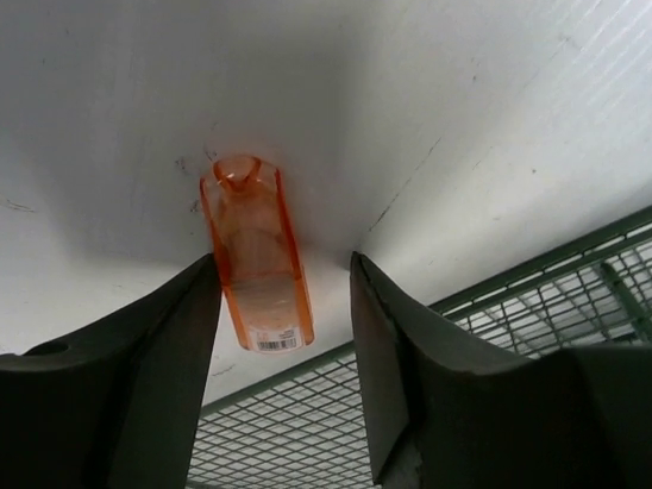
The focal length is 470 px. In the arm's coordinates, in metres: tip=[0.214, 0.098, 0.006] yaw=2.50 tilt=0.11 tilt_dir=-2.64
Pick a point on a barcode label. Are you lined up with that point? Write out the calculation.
Barcode label: at (277, 340)
Going straight down, the gripper lands at: (285, 262)
Error right in the image ≈ -0.003 m
Error up in the image ≈ -0.011 m
Image right, in the arm's axes = (cos(yaw), sin(yaw)) = (cos(2.50), sin(2.50)) = (-0.801, 0.598)
Image up, in the arm's axes = (-sin(yaw), cos(yaw)) = (-0.598, -0.801)
Move = error right × image right + error up × image up = -0.003 × (-0.801, 0.598) + (-0.011) × (-0.598, -0.801) = (0.009, 0.007) m
New position = tip + move = (0.214, 0.098) + (0.009, 0.007) = (0.223, 0.105) m
Distance to move = √(0.009² + 0.007²) = 0.011 m
Lined up (within 0.02 m)? 0.011 < 0.02, so yes
